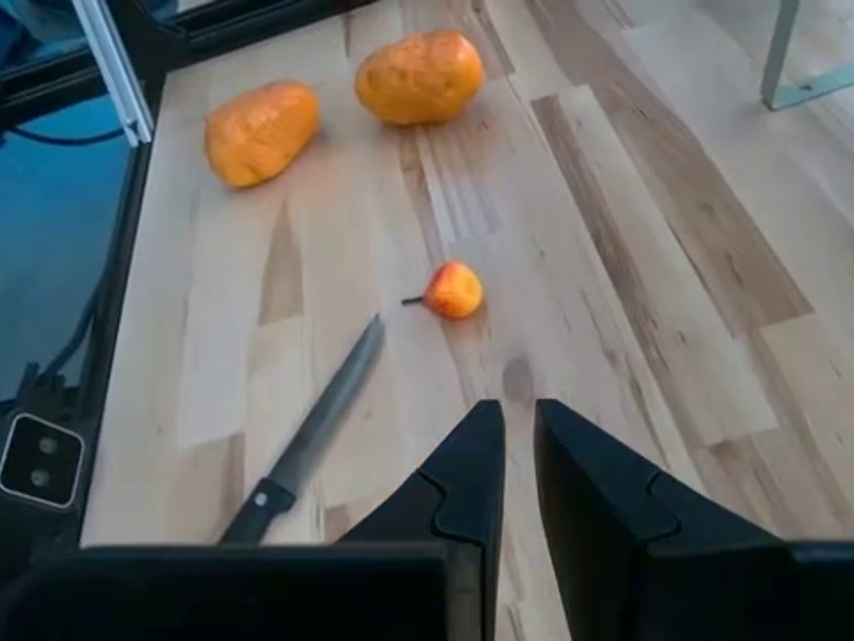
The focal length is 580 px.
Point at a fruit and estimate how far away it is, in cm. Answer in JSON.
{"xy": [264, 125], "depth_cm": 41.2}
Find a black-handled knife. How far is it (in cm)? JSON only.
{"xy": [271, 499], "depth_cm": 28.6}
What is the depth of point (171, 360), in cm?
36.4
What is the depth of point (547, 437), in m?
0.091
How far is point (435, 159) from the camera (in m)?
0.414
